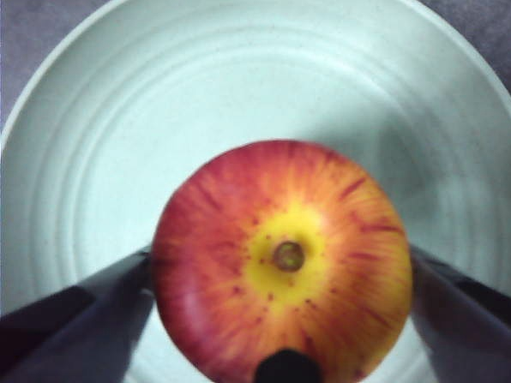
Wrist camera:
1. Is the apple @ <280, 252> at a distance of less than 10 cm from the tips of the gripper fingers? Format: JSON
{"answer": true}
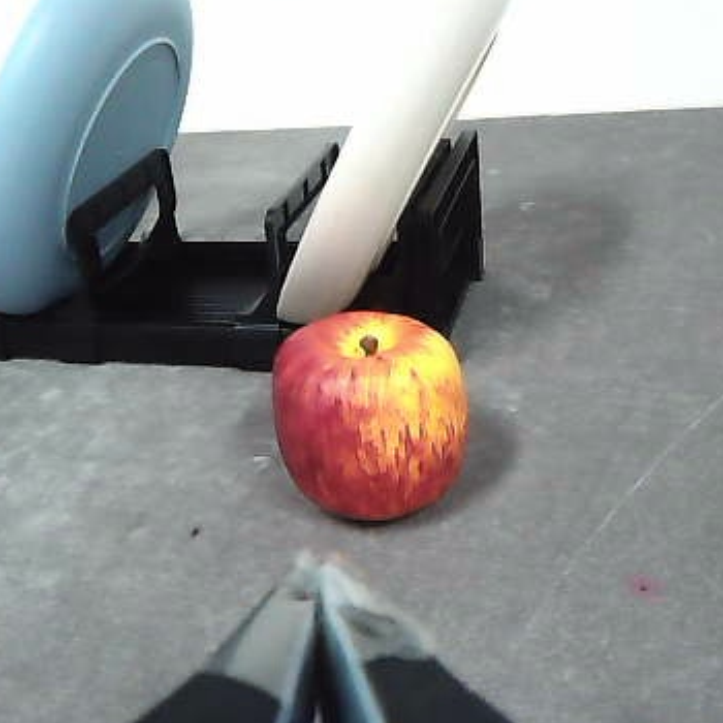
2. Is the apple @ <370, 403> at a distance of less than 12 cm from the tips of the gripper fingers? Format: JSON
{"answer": false}
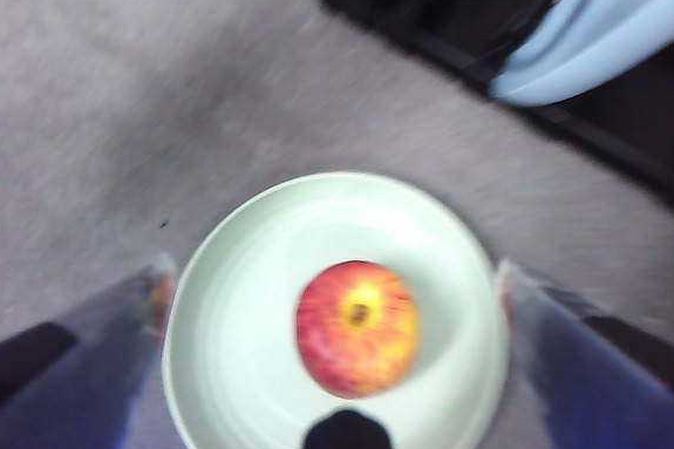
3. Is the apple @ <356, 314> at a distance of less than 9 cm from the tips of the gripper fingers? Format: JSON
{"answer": false}
